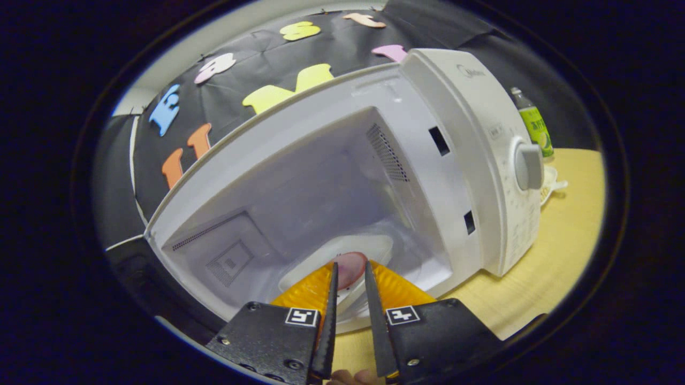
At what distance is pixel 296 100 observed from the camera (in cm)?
8.8

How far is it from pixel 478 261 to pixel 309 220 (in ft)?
1.181

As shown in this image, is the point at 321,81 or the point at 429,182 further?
the point at 321,81

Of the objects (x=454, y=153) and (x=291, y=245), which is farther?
(x=291, y=245)

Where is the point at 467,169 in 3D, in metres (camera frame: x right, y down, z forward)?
(0.090, -0.023, 0.101)

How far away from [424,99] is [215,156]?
0.154m

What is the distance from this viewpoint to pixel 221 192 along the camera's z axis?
0.341ft

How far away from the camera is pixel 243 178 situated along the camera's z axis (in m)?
0.107

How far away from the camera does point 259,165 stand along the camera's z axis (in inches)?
3.98

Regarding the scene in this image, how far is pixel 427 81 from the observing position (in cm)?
8.0

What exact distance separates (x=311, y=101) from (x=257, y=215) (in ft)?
1.234

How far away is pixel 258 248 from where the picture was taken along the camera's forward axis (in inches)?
13.71

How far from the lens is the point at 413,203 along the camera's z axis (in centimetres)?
14.5

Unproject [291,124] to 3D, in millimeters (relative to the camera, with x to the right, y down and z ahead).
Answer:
(-32, -50, 93)

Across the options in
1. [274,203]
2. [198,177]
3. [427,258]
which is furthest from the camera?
[274,203]

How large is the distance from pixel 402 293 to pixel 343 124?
13.2cm

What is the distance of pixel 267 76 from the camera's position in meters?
0.427

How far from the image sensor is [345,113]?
95 mm

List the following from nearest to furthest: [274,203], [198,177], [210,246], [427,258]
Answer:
[198,177], [427,258], [210,246], [274,203]

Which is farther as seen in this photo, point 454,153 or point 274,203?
point 274,203

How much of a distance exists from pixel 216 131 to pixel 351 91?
598mm

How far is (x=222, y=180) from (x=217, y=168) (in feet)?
0.035

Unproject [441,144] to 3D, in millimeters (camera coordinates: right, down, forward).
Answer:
(68, -41, 102)
